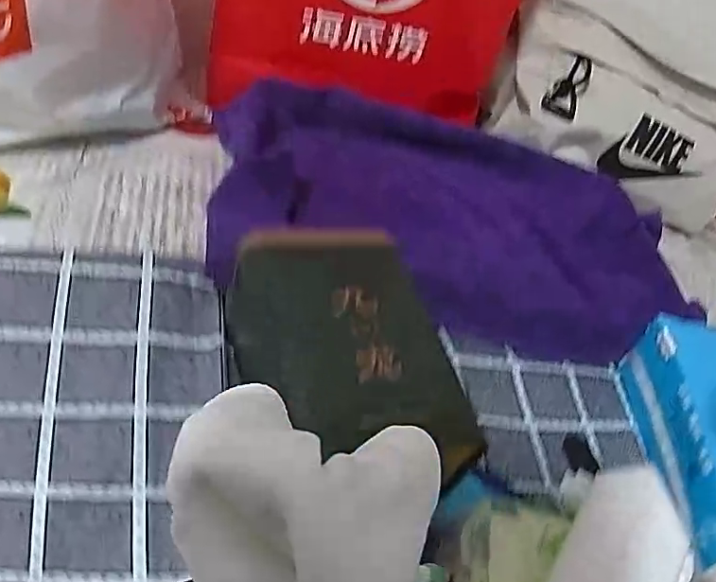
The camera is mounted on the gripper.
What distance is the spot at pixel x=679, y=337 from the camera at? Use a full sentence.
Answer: The distance from the camera to the spot at pixel x=679, y=337 is 31.8 cm.
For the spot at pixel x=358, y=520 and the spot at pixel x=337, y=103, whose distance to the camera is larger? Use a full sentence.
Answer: Of the spot at pixel x=358, y=520 and the spot at pixel x=337, y=103, the camera is farther from the spot at pixel x=337, y=103.
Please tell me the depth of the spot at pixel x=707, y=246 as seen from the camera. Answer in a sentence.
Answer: The distance between the camera and the spot at pixel x=707, y=246 comes out to 58.0 cm.
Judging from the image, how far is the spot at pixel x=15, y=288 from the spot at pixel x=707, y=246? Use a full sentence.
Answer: The vector from the spot at pixel x=15, y=288 to the spot at pixel x=707, y=246 has a length of 65.9 cm.
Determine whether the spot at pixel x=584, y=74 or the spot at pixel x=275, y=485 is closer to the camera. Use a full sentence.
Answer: Between the spot at pixel x=584, y=74 and the spot at pixel x=275, y=485, the one that comes first in depth is the spot at pixel x=275, y=485.
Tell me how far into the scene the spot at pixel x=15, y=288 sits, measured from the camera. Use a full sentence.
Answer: The spot at pixel x=15, y=288 is at a depth of 25.5 cm.
